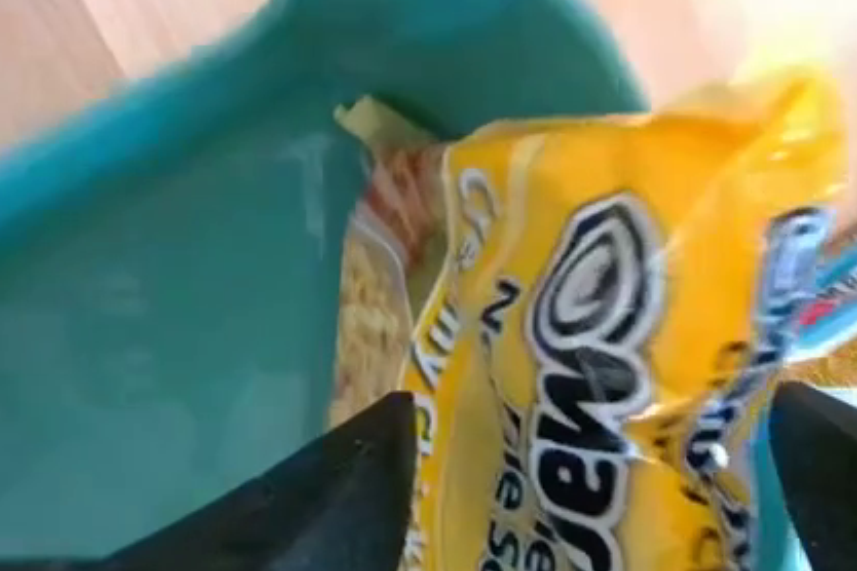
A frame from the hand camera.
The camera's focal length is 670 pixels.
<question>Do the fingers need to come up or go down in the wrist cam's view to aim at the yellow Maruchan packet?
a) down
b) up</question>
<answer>b)</answer>
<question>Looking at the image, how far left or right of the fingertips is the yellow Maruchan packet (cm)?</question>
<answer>0.6 cm to the right</answer>
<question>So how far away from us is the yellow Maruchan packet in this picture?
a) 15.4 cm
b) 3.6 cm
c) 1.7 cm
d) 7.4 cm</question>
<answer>d)</answer>
